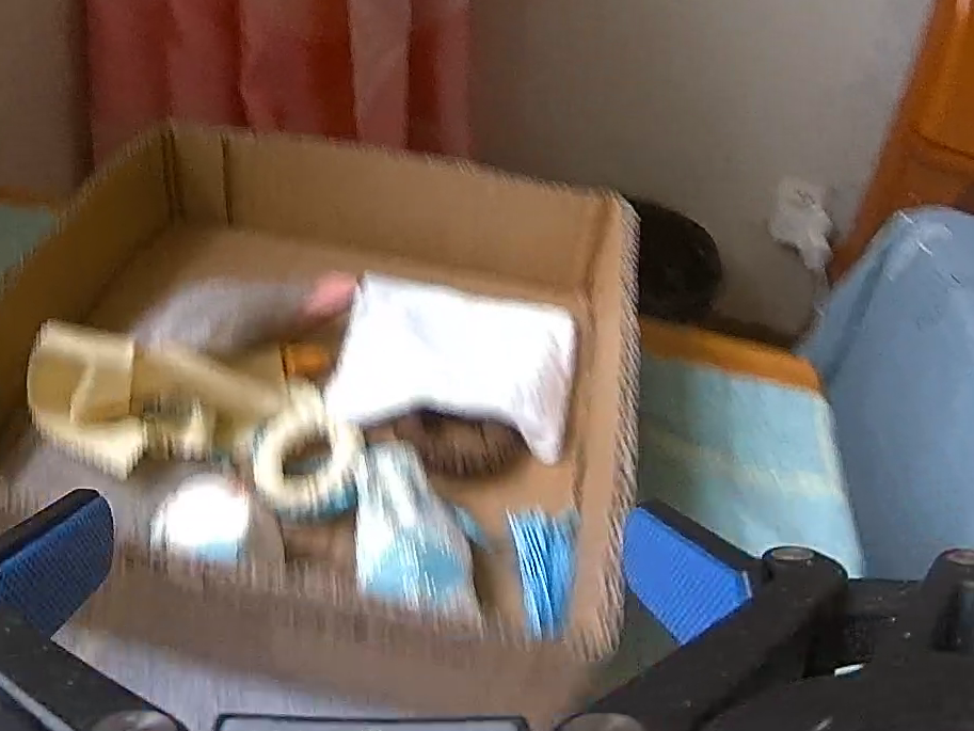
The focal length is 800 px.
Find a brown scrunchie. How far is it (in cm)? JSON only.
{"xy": [453, 445], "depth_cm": 30.7}
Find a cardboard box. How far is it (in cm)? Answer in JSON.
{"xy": [193, 205], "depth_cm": 43.6}
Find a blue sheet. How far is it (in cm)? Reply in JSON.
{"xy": [963, 359], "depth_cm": 63.3}
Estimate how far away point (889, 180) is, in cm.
84.6
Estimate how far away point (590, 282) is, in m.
0.41
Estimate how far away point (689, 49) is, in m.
0.95
